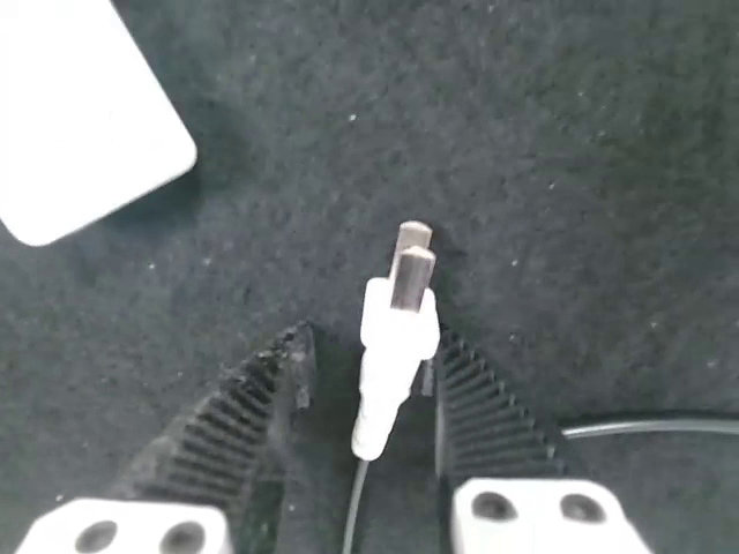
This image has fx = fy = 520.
How much further away from here is pixel [514, 354] than pixel [34, 212] (centimeters)?
3.4 cm
Calculate the distance from pixel [256, 174] to pixel [699, 103]. Measure in centimeters.
9.0 cm
distance pixel [34, 212] and pixel [514, 354]
Measure in centimeters.
10.0 cm
camera to pixel [351, 40] distance pls
Measure in centimeters.
9.7 cm
